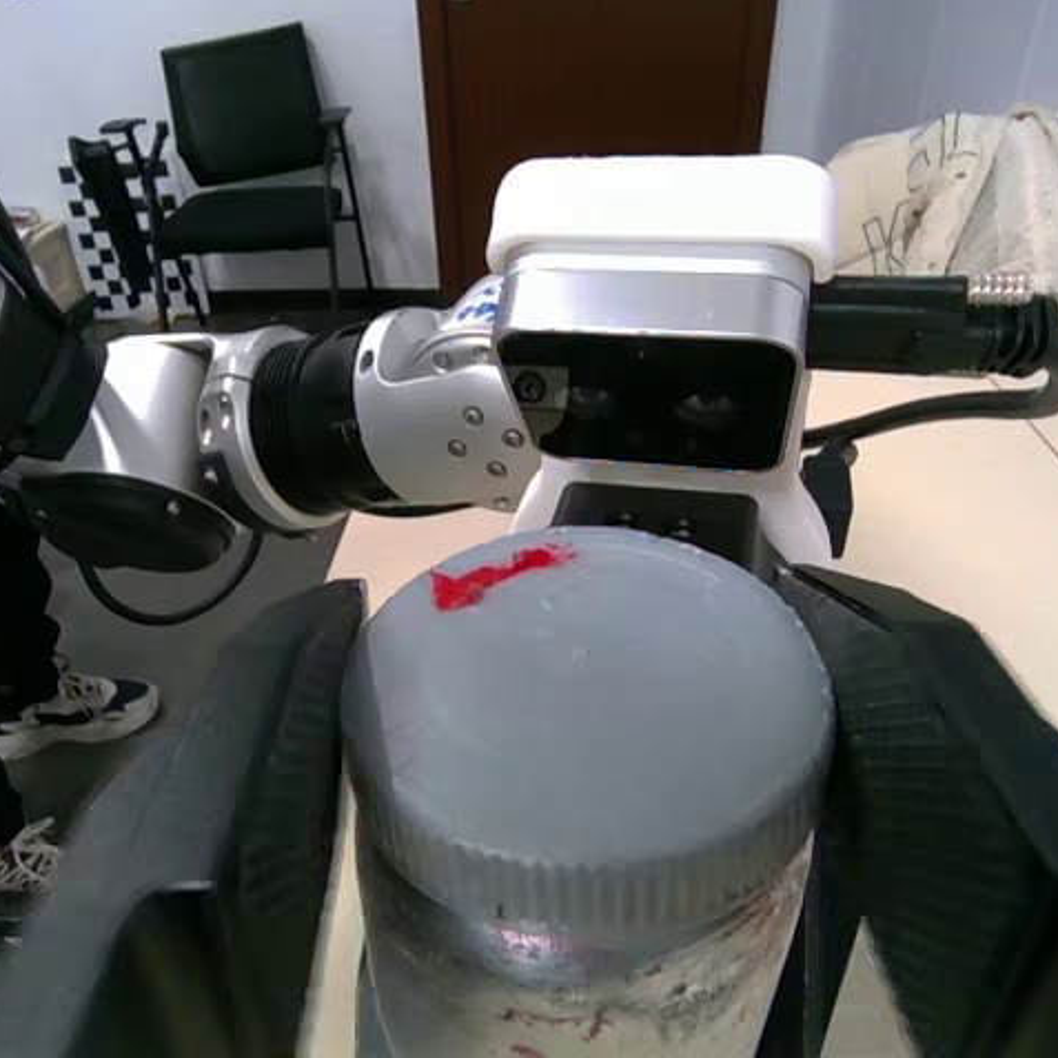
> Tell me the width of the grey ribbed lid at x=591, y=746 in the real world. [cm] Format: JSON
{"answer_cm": 4.4}
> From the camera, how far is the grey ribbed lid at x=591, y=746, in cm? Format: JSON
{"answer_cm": 7.6}
